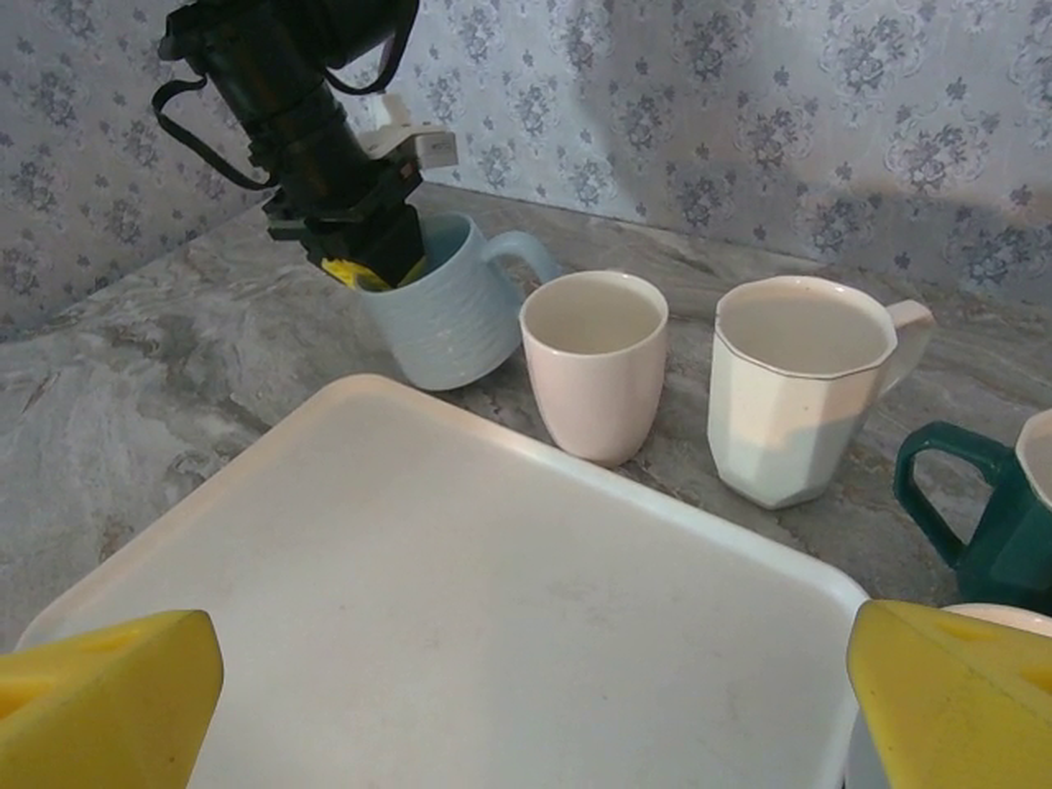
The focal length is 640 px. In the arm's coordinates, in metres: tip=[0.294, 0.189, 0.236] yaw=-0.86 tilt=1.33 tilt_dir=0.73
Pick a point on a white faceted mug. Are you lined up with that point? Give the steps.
White faceted mug: pixel (798, 385)
Where the gripper would land if lowered straight down: below the picture
Gap right in the picture ≈ 0.111 m
Gap up in the picture ≈ 0.176 m
Picture right, in the arm's axes = (cos(yaw), sin(yaw)) = (cos(-0.86), sin(-0.86)) = (0.652, -0.758)
Picture up, in the arm's axes = (-sin(yaw), cos(yaw)) = (0.758, 0.652)
Move = gap right × picture right + gap up × picture up = 0.111 × (0.652, -0.758) + 0.176 × (0.758, 0.652) = (0.206, 0.031) m
Target = tip + move = (0.294, 0.189) + (0.206, 0.031) = (0.500, 0.220) m
Length of the move = √(0.206² + 0.031²) = 0.208 m
Lined up (within 0.02 m)? 0.208 ≥ 0.02, so no
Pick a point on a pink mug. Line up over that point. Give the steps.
Pink mug: pixel (595, 362)
Where the gripper would land if lowered straight down: below the picture
Gap right in the picture ≈ 0.023 m
Gap up in the picture ≈ 0.214 m
Picture right, in the arm's axes = (cos(yaw), sin(yaw)) = (cos(-0.86), sin(-0.86)) = (0.652, -0.758)
Picture up, in the arm's axes = (-sin(yaw), cos(yaw)) = (0.758, 0.652)
Move = gap right × picture right + gap up × picture up = 0.023 × (0.652, -0.758) + 0.214 × (0.758, 0.652) = (0.177, 0.122) m
Target = tip + move = (0.294, 0.189) + (0.177, 0.122) = (0.471, 0.311) m
Length of the move = √(0.177² + 0.122²) = 0.215 m
Lined up to begin with (within 0.02 m)? 0.215 ≥ 0.02, so no
